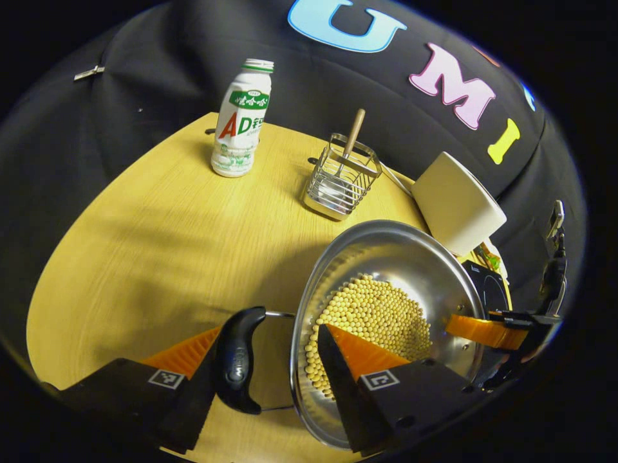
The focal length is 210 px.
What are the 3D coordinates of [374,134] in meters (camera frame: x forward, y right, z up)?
(0.540, 0.212, 0.332)

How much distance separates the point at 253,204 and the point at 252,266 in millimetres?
100

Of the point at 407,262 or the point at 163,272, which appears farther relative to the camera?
the point at 407,262

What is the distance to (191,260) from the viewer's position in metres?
0.171

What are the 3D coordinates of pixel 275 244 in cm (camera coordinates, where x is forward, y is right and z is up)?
(22.7, -3.8, -1.7)

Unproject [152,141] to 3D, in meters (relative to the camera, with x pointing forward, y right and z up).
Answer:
(0.444, -0.472, 0.329)

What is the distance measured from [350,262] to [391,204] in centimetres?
26.4

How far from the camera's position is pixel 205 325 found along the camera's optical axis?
0.138m

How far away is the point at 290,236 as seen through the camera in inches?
9.62

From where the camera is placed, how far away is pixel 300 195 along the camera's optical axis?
0.309 meters

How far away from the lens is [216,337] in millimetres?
101

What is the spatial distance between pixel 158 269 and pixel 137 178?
0.165 metres

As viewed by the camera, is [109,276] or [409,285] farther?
[409,285]

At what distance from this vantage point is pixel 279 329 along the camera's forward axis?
0.540ft

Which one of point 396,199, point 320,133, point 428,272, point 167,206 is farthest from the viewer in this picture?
point 320,133

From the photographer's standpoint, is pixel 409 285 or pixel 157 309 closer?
pixel 157 309

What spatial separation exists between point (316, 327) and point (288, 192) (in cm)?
21.5

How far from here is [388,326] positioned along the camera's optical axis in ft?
0.661

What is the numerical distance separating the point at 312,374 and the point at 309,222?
206mm

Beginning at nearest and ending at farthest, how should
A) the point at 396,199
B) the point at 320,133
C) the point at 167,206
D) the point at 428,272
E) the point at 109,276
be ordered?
1. the point at 109,276
2. the point at 167,206
3. the point at 428,272
4. the point at 396,199
5. the point at 320,133

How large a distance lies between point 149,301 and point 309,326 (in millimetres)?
145

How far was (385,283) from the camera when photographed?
0.788 feet

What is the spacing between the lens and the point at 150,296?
0.130m
